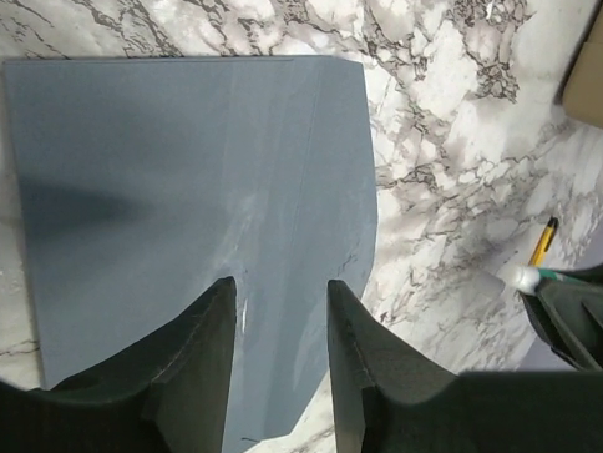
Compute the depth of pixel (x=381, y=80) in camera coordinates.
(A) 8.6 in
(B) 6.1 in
(A) 8.6 in
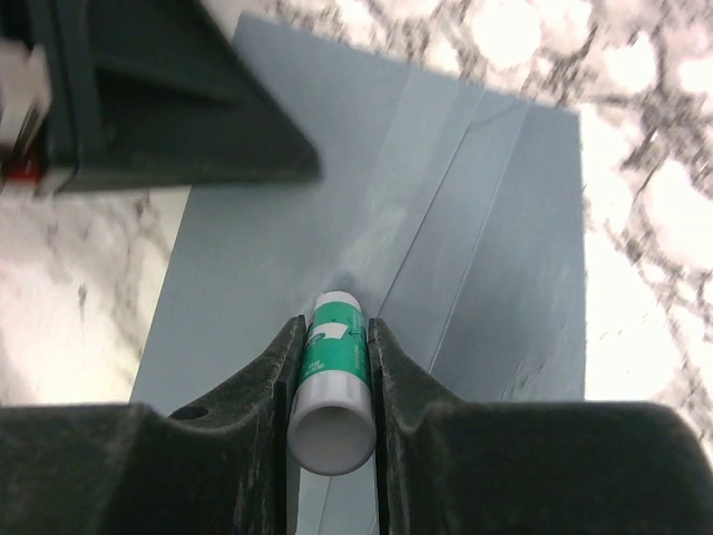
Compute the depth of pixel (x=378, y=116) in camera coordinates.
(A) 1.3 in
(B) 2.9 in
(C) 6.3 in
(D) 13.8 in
(C) 6.3 in
